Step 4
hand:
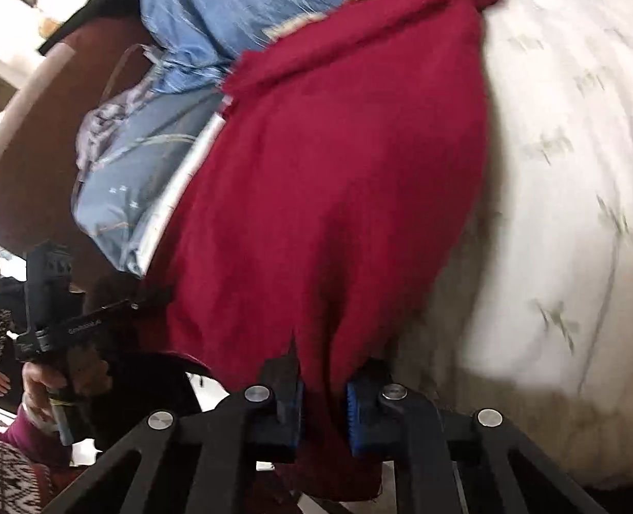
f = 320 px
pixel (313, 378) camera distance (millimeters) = 93
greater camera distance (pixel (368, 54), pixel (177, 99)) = pixel (177, 99)
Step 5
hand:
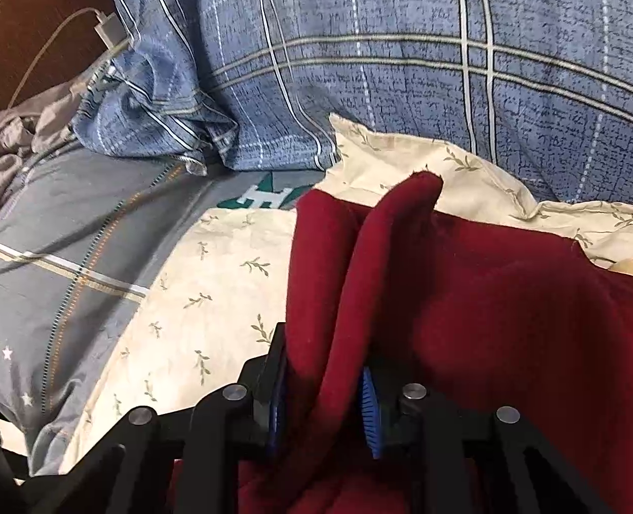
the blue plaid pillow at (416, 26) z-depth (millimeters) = 139
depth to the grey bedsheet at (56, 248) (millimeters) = 260
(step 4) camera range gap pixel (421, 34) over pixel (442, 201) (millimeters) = 64
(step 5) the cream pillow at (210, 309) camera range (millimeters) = 212
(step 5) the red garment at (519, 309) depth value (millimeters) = 107
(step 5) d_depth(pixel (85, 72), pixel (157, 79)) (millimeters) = 59
